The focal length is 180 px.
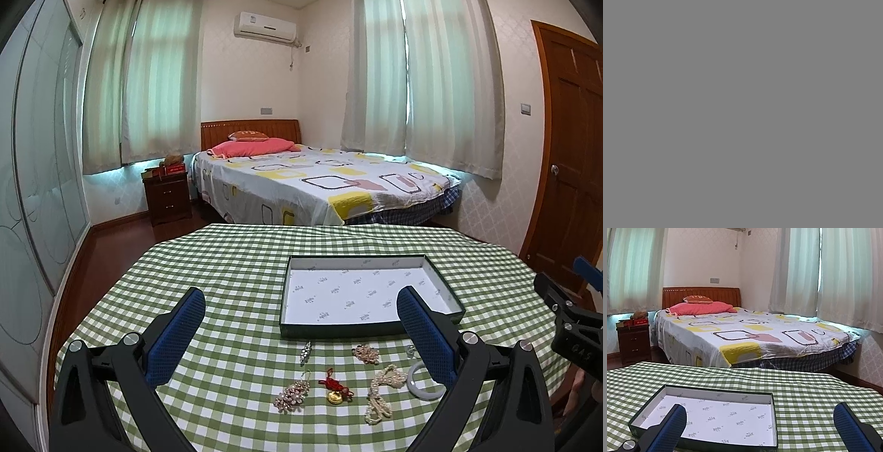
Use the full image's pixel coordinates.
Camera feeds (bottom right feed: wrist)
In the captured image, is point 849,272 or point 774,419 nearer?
point 774,419

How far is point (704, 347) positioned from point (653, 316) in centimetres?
187.3

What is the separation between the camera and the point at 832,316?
67.61 inches

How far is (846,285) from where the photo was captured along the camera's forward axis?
1526mm

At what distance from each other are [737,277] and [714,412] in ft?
9.908

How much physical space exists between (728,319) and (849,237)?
151.1cm

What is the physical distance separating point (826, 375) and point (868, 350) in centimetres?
111.8

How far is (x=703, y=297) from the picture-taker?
2477mm

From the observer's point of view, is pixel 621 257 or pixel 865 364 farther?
pixel 621 257

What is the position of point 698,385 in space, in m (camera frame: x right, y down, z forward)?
(-0.159, 0.151, 0.588)

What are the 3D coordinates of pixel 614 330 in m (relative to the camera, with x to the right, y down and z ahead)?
(-1.860, -0.170, 2.114)

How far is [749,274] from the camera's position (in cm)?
297.3

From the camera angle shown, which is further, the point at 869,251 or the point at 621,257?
the point at 621,257

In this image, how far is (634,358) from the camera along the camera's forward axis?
6.714ft

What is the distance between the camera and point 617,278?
75.53 inches

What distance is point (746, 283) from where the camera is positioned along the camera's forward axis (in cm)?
304.4

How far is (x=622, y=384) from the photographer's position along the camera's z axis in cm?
54.7
